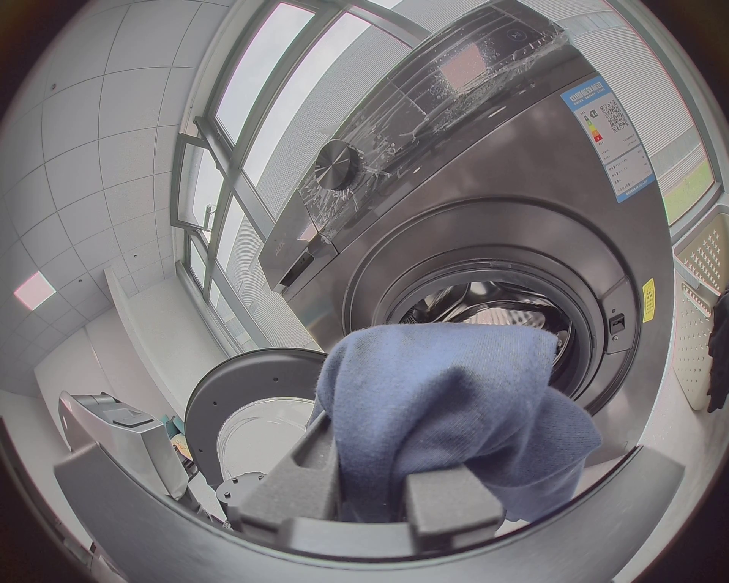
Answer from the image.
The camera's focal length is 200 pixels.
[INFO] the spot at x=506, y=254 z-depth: 0.18 m
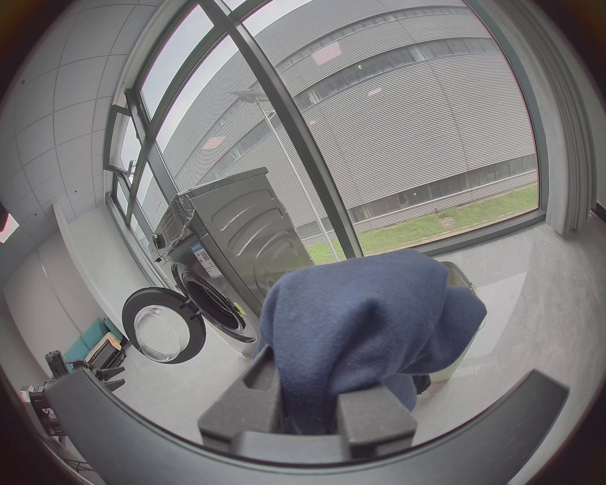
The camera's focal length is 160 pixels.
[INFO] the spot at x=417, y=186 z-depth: 0.79 m
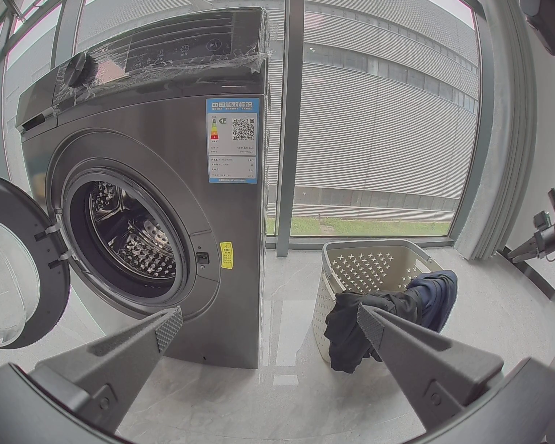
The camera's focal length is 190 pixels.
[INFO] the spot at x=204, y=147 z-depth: 0.22 m
